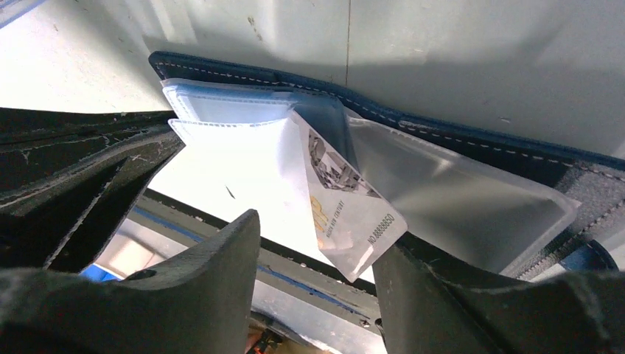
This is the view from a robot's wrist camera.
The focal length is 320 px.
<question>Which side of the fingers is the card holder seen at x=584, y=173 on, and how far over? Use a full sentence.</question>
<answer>In the left-right direction, the card holder seen at x=584, y=173 is displaced from the claw by 7 cm to the right.</answer>
